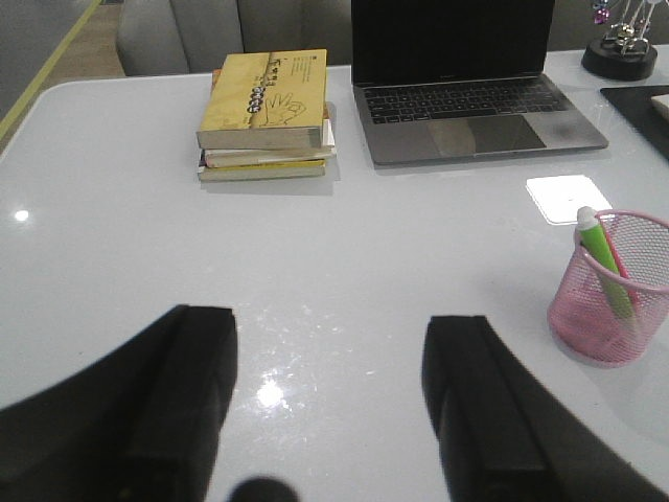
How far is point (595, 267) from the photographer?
1.227 ft

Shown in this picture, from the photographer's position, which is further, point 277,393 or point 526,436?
point 277,393

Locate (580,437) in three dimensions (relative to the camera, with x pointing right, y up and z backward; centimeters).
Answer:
(3.6, -3.1, -7.6)

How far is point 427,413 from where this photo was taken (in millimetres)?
394

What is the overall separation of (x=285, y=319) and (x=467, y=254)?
197 mm

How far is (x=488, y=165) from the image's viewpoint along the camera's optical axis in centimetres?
63.8

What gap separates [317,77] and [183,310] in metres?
0.596

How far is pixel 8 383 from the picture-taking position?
419mm

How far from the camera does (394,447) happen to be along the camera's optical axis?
37.6 centimetres

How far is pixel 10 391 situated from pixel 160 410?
41.7 centimetres

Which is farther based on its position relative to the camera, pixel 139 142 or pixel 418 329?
pixel 139 142

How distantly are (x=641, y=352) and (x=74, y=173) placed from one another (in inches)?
24.98

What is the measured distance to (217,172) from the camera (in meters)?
0.611

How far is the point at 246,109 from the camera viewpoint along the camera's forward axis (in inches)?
24.43

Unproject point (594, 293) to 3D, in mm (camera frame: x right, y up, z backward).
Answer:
(194, -49, -388)

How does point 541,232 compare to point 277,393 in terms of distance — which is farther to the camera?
point 541,232

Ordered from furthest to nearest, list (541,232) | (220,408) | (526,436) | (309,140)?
(309,140), (541,232), (220,408), (526,436)

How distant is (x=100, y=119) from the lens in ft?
2.415

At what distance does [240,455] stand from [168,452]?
329 millimetres

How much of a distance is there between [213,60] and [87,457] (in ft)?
3.603

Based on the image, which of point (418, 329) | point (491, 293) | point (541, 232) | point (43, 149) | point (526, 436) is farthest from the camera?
point (43, 149)

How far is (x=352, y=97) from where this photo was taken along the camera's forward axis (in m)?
0.775

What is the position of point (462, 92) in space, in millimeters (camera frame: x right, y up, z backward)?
(188, 199, -760)
